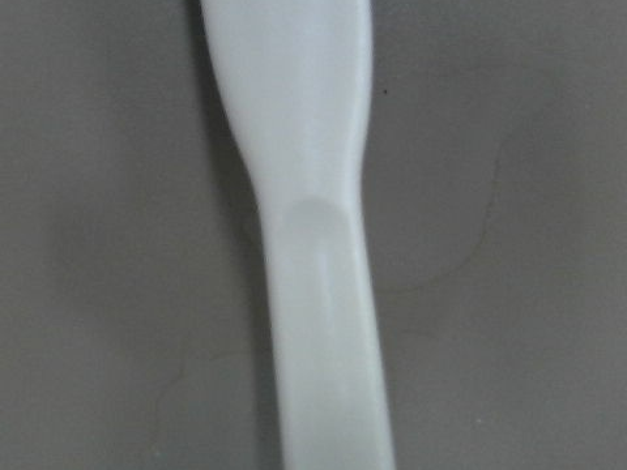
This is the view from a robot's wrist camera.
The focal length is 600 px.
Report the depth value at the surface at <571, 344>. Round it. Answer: approx. 21 centimeters
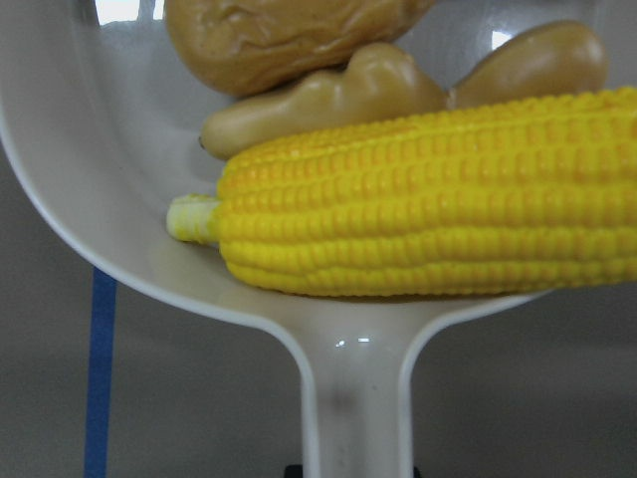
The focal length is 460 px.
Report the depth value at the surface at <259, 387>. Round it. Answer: approx. 21 centimeters
